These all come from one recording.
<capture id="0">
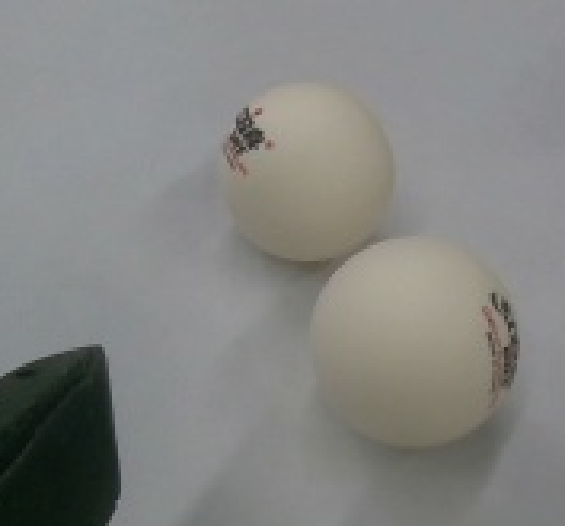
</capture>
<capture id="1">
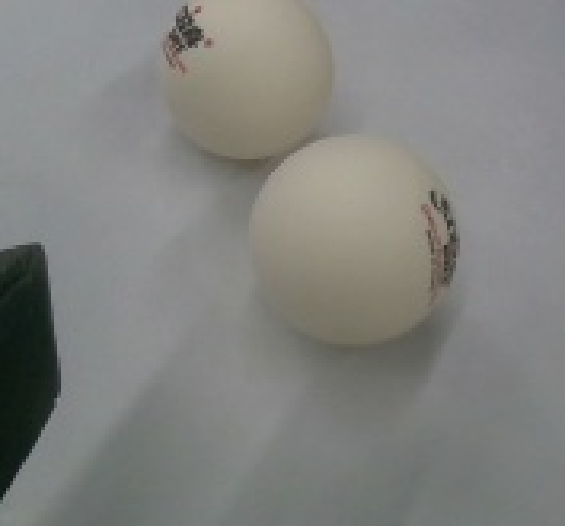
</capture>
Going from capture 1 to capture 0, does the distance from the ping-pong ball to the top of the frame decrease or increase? Increase.
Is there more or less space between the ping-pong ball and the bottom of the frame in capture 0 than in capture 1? Less.
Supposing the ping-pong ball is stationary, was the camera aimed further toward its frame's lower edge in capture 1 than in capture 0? Yes.
